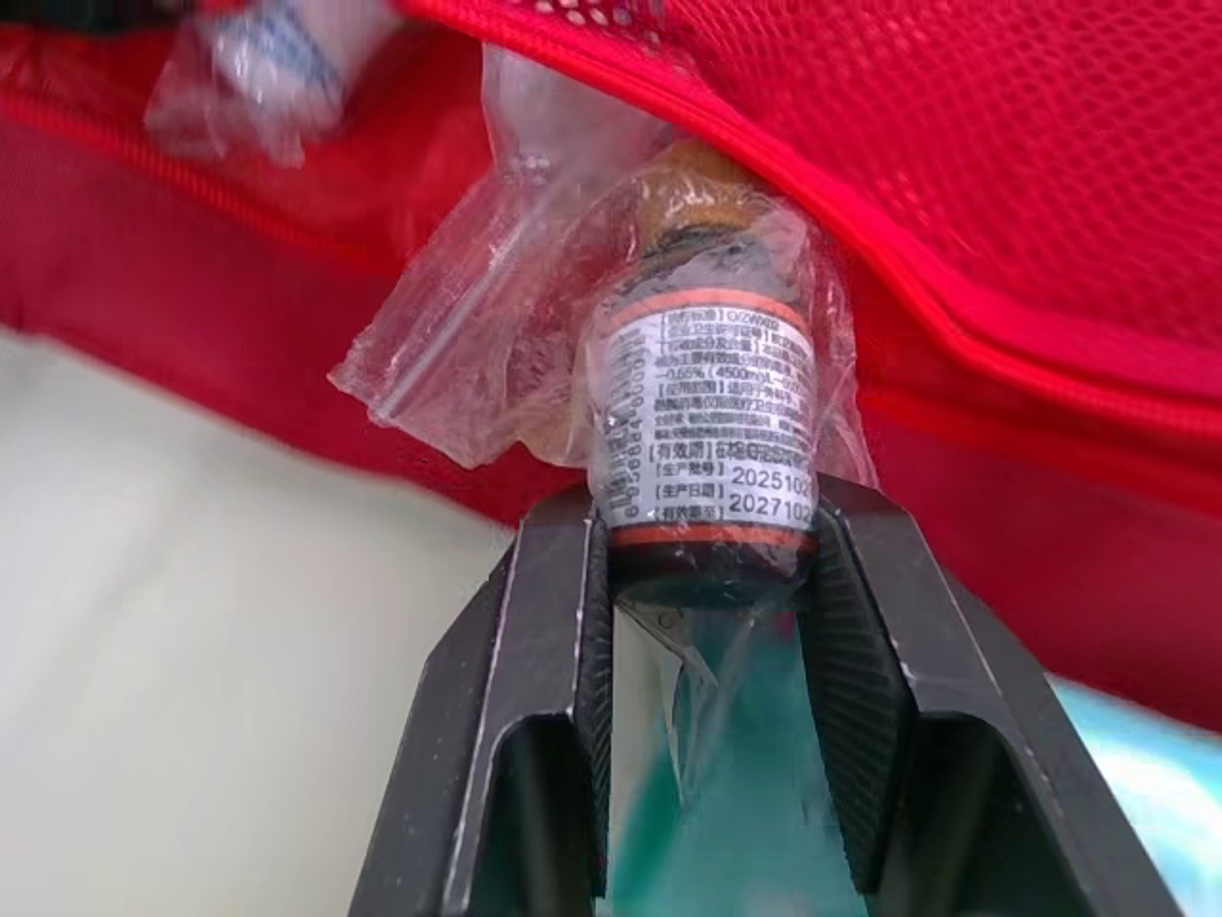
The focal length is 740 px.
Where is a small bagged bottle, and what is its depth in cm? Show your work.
Location: (701, 367)
Edges: (588, 372), (815, 376)
Apparent size = √((815 - 588)² + (376 - 372)²) = 227 px
Physical size ≈ 2.6 cm
Distance from the camera = focal length × physical size / apparent size = 740 × 2.6 / 227 = 8.5 cm
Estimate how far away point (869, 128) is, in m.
0.11
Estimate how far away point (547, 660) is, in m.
0.06
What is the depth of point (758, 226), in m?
0.09
